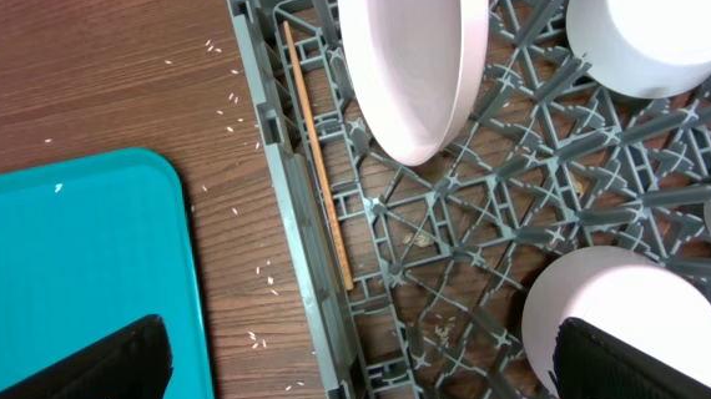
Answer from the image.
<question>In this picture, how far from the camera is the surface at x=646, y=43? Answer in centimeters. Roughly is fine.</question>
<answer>26 centimeters.</answer>
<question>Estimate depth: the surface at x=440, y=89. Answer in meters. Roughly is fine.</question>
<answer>0.24 meters.</answer>
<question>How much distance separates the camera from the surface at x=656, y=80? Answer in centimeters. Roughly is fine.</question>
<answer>28 centimeters.</answer>
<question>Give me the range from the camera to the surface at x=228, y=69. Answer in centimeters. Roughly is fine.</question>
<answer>38 centimeters.</answer>
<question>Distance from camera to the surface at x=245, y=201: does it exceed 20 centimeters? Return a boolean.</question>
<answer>True</answer>
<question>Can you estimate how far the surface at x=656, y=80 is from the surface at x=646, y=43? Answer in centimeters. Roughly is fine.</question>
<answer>3 centimeters.</answer>
